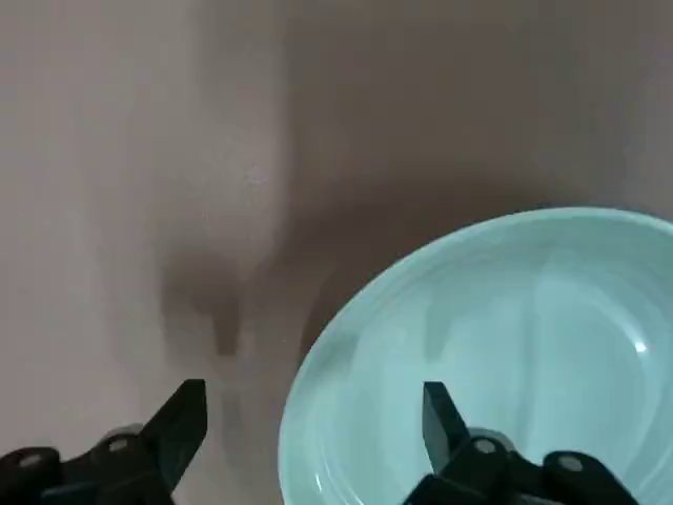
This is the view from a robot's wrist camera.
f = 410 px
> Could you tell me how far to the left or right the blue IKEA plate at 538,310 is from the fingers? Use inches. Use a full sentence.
Centering the tool tip on the blue IKEA plate at 538,310 calls for a sideways translation of 3.6in right.
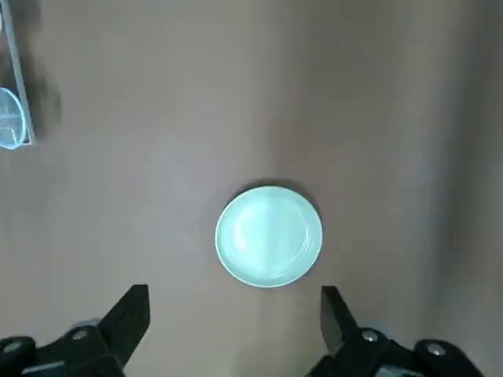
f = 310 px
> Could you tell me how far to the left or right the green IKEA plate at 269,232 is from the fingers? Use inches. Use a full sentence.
Centering the tool tip on the green IKEA plate at 269,232 calls for a sideways translation of 1.3in right.
